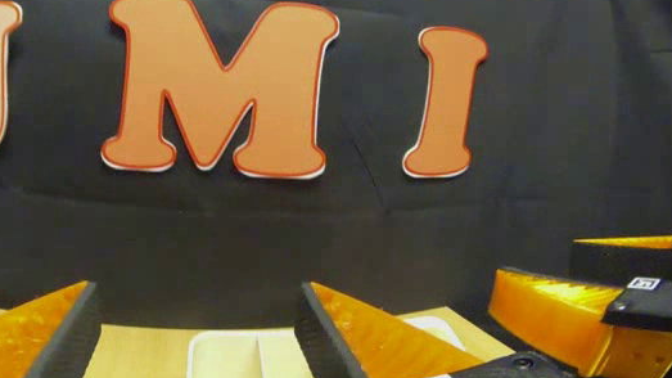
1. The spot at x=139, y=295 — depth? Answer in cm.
Close to 67.9 centimeters.
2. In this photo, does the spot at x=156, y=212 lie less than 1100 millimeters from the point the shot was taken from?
yes
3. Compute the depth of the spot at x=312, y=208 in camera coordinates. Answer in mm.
It's roughly 711 millimeters from the lens.
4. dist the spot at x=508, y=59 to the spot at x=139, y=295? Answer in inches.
roughly 34.7 inches
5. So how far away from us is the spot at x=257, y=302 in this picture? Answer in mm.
I'd say 764 millimeters.
